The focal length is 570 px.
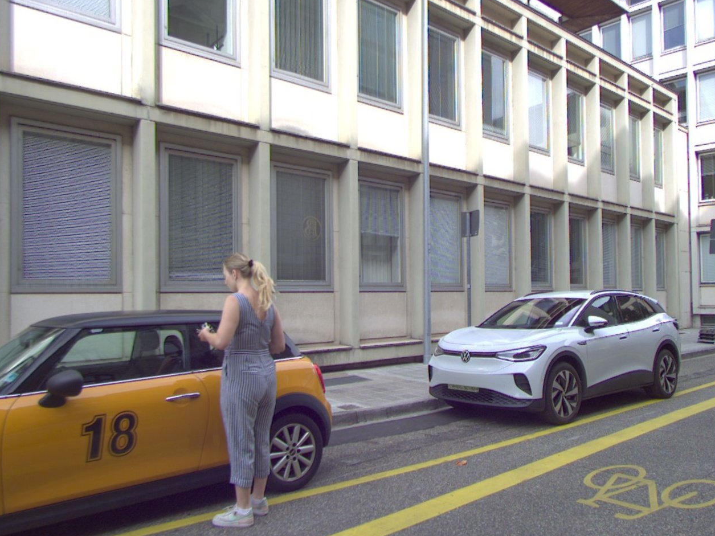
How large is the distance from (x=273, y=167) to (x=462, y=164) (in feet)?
17.3

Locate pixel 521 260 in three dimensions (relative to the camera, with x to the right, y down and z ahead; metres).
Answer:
(4.26, -0.20, 14.61)

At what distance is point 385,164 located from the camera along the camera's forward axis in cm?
1149

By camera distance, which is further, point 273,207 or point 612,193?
point 612,193

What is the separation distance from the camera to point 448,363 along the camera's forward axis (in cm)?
730

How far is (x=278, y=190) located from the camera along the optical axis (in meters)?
10.4

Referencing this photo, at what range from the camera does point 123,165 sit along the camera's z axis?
333 inches

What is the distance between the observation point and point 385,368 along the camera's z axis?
35.5 ft

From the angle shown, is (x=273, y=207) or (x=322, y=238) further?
(x=322, y=238)

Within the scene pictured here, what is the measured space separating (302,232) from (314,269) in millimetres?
741

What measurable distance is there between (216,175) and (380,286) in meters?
3.86

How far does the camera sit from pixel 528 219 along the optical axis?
47.7ft

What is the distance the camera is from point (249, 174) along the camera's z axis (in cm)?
977

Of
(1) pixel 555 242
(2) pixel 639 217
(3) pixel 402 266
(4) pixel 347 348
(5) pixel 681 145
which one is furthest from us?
(5) pixel 681 145

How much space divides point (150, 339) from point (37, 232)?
13.0ft

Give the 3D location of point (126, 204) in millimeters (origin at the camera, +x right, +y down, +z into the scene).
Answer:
(-3424, -900, 8494)

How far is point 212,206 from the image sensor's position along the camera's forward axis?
981 cm

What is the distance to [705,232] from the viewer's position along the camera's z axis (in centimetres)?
2284

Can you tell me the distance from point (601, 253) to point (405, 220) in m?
8.02

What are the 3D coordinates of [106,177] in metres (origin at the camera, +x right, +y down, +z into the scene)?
(-3.64, -1.26, 8.33)

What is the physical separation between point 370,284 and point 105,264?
5033mm

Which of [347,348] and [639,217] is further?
[639,217]

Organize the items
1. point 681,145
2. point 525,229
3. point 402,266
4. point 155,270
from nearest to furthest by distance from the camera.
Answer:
point 155,270 → point 402,266 → point 525,229 → point 681,145
